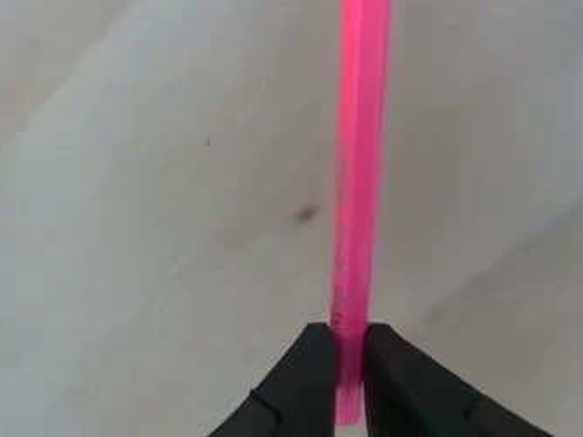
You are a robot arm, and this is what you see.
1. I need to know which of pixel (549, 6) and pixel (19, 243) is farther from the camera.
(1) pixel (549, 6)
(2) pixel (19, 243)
2
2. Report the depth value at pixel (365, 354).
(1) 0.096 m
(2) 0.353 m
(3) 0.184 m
1
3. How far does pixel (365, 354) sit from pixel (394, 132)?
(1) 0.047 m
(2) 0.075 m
1
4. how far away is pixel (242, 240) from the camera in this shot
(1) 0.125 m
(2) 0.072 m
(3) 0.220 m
1
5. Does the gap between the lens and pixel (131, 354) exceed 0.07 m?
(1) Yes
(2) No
1
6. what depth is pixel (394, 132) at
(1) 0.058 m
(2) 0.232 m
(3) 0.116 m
3
